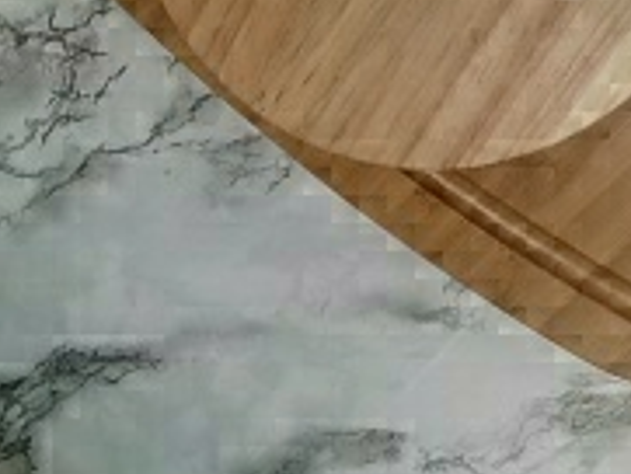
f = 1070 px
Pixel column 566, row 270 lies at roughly 11.3 inches from the camera.
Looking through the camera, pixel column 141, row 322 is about 13.0 inches away.
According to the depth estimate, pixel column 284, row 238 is 12.4 inches from the camera.
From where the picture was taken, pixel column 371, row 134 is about 10.1 inches away.
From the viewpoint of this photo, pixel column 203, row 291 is 12.8 inches away.
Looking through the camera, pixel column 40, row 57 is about 12.1 inches away.
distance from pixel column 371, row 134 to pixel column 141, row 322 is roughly 4.4 inches
